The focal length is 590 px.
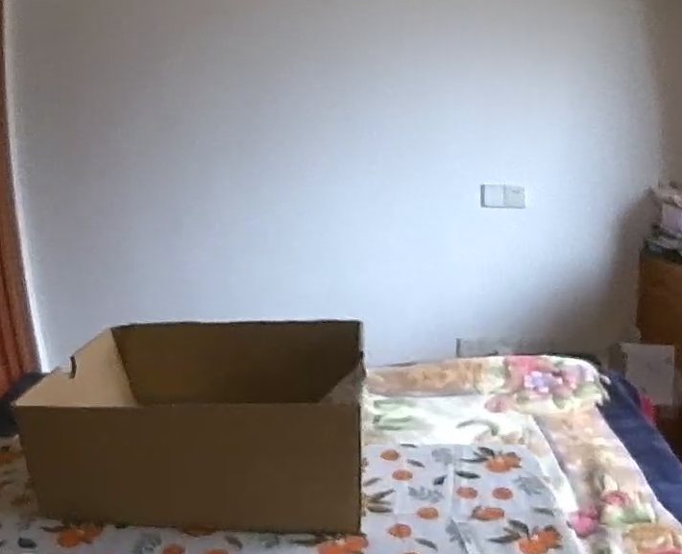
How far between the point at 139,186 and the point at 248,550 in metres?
2.022

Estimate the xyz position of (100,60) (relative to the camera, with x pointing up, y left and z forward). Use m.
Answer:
(0.913, 0.936, 2.139)

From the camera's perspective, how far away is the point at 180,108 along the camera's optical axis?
2174 mm

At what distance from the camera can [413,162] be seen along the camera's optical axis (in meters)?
2.180

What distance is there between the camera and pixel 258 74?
2.139 m

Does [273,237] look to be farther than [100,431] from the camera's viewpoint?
Yes

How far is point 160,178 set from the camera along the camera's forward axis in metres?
2.230

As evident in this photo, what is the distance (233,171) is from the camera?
2.215m

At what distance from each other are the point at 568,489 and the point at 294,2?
74.74 inches

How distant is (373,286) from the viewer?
2.281 metres

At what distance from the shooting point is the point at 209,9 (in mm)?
2093

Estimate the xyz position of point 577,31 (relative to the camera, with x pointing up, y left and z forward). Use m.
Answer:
(0.993, -0.914, 2.044)

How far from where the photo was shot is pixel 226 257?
2282mm

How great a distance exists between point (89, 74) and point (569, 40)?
1864mm

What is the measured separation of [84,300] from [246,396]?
6.319ft

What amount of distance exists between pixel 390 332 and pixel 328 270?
1.127 feet

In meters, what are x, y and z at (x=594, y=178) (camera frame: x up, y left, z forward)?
(0.418, -0.981, 2.150)

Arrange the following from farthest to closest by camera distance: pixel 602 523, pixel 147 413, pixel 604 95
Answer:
pixel 604 95, pixel 602 523, pixel 147 413

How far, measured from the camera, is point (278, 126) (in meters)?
2.176

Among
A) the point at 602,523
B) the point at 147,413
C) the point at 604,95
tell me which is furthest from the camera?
the point at 604,95

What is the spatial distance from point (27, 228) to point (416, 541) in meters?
2.350

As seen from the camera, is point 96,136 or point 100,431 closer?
point 100,431

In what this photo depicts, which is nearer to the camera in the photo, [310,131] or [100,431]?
[100,431]
